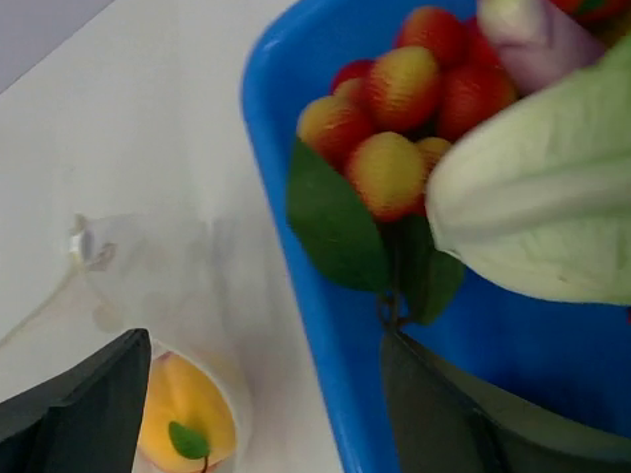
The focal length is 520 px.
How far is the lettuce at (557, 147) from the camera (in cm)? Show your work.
Real span ≈ 11.6 cm
Endpoints: (557, 9), (557, 300)
Span in the image = 300 − 9 = 291 px
Distance from the camera = focal length × real span / span in the image = 520 × 11.6 / 291 = 20.7 cm
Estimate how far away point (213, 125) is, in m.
0.504
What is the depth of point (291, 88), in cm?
30.8
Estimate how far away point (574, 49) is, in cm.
20.6
